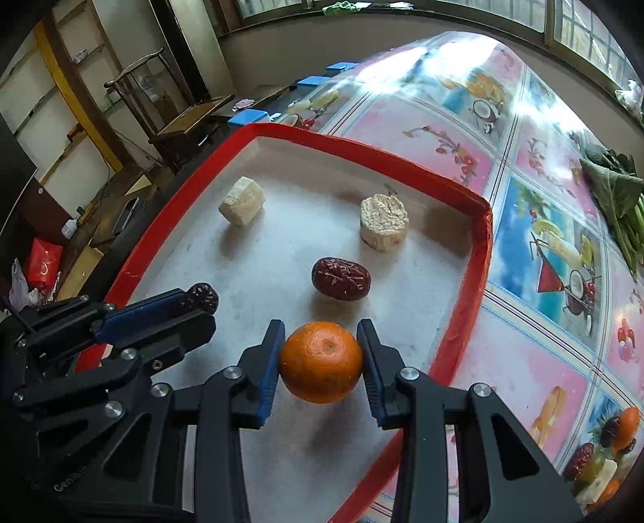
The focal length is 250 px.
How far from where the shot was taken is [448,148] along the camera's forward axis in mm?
178

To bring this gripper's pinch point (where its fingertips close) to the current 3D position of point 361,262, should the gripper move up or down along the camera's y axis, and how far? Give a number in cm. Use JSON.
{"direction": "up", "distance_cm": 3.8}

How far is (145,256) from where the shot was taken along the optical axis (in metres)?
0.153

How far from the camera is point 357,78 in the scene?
0.212 meters

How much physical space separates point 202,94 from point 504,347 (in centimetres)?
184.1

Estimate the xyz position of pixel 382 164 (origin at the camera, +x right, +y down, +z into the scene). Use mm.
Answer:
(43, -69, 155)

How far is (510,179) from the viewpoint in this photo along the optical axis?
16.8 cm

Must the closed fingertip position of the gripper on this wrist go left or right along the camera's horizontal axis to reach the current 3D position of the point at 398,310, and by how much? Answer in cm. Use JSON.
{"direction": "right", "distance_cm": 4.3}

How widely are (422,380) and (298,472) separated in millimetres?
89

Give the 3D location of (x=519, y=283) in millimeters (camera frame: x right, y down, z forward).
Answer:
(136, 12, 128)

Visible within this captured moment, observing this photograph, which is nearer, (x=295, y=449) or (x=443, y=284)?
(x=295, y=449)

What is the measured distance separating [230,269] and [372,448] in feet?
0.455

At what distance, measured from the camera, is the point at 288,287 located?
146 millimetres

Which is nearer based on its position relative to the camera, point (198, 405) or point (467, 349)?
point (198, 405)

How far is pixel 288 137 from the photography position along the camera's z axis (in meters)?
0.178

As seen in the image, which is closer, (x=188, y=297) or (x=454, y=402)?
(x=454, y=402)

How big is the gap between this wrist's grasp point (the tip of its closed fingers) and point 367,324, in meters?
0.029

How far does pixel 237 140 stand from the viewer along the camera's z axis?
0.593ft

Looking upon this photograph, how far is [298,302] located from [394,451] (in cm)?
9.6

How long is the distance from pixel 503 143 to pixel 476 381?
0.225 metres

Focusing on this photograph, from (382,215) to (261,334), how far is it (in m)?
0.097

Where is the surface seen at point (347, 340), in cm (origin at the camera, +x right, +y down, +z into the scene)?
(1.1, 3.0, 9.7)

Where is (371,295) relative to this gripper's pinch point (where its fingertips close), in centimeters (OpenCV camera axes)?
(2.9, -2.0, 0.9)

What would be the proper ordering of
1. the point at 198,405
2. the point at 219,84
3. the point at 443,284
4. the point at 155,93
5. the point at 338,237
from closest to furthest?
the point at 198,405 → the point at 443,284 → the point at 338,237 → the point at 155,93 → the point at 219,84

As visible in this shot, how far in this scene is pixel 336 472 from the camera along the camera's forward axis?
0.096 meters

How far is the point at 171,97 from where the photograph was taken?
1.073m

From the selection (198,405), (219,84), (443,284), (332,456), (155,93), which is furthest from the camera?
(219,84)
